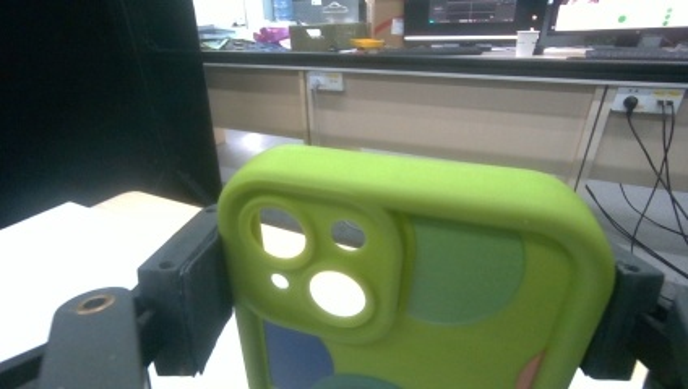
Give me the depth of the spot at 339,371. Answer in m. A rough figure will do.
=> 0.08 m
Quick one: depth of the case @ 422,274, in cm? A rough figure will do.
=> 6 cm
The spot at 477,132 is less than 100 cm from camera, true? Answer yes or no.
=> No
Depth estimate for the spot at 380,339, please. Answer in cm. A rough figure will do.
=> 7 cm
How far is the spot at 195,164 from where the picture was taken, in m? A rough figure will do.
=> 1.48 m
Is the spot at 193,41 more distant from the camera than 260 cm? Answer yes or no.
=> No
